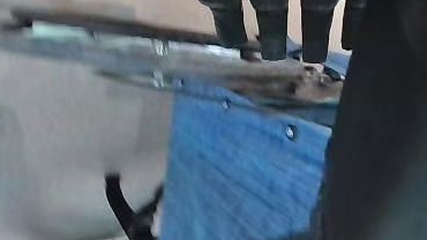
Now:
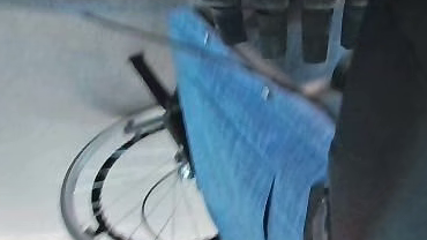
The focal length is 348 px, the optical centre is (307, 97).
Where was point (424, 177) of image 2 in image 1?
on the gripper
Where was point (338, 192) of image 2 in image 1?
on the gripper
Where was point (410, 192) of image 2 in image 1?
on the gripper
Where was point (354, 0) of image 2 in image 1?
on the gripper
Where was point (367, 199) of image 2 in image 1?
on the gripper
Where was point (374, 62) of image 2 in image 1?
on the gripper
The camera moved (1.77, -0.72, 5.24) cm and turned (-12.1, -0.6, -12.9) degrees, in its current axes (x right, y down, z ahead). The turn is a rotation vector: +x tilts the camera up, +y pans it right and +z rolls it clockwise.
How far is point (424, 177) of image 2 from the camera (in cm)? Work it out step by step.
Match in image 1: it moves with the camera, so can't triangulate
Depth by eye ≈ 5.9 cm
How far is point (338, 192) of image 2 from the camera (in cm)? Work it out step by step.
Match in image 1: it moves with the camera, so can't triangulate
Depth by eye ≈ 7.3 cm
